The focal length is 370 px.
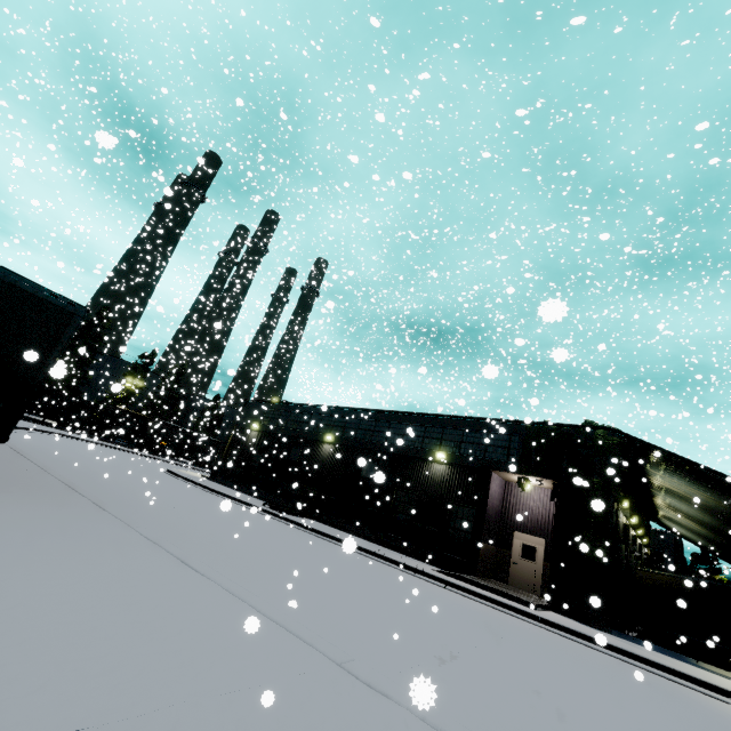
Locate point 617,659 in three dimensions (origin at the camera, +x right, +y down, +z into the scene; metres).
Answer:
(7.32, 8.55, 10.62)

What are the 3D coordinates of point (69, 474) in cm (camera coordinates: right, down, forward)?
(-1096, 403, 1352)

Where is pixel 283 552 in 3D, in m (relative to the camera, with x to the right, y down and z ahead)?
(-2.52, 5.77, 11.29)

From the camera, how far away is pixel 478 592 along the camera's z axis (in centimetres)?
1366

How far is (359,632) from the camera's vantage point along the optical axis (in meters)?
6.16

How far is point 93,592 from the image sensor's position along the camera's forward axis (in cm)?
397

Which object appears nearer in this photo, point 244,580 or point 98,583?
point 98,583

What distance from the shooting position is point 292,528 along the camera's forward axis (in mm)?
18500

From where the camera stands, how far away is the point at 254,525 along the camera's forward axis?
15023 mm

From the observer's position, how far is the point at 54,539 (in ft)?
17.1

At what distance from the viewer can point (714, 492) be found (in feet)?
50.8

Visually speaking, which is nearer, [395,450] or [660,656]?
[660,656]

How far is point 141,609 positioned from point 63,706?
1789mm

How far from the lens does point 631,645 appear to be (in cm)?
1212

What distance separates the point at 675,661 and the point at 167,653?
15950 mm

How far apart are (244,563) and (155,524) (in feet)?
9.77

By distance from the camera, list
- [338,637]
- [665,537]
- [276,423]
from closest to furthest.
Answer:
[338,637], [276,423], [665,537]

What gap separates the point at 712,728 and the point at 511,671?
4160 mm

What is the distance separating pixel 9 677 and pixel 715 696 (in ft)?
48.9

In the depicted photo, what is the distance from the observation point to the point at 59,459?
17.1m

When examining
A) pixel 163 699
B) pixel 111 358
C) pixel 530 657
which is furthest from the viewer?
pixel 111 358

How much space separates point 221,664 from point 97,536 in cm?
416

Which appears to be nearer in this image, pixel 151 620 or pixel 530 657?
pixel 151 620
